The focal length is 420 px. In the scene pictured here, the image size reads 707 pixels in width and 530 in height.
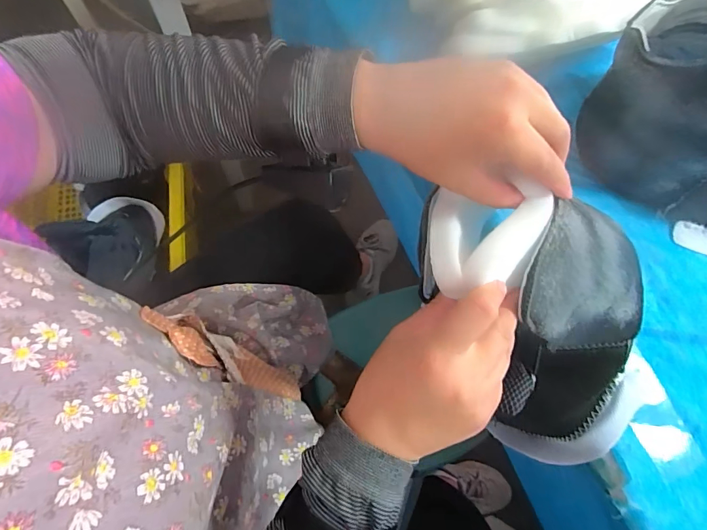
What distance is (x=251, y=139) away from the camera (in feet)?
0.98

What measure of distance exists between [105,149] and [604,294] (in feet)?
1.27

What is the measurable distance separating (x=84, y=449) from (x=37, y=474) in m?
0.02

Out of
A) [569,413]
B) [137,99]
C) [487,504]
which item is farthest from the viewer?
[487,504]

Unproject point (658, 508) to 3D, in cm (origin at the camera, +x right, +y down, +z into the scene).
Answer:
(24.8, 19.8, 34.1)

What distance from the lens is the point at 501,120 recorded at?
0.23 meters

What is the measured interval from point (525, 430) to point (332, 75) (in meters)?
0.37

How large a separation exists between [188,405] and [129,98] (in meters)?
0.23

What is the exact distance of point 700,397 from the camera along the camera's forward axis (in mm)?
373

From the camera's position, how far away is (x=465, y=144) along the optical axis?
24.1cm

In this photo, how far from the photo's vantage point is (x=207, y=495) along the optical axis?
291 mm

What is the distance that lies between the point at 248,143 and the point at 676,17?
0.43m

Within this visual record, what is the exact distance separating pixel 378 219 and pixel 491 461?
69.6 centimetres

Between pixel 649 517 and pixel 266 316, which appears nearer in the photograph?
pixel 649 517

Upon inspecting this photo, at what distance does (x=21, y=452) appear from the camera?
0.655ft

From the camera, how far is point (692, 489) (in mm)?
350

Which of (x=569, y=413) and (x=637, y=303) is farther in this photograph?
(x=569, y=413)

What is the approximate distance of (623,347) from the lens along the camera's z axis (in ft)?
1.11

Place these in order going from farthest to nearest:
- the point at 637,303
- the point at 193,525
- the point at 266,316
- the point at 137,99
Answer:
the point at 266,316, the point at 637,303, the point at 137,99, the point at 193,525

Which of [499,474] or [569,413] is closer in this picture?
[569,413]

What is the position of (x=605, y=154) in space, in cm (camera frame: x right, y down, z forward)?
(25.2, -11.1, 41.9)

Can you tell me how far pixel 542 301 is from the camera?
275mm

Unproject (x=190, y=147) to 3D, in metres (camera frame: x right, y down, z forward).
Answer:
(-0.124, -0.089, 0.318)
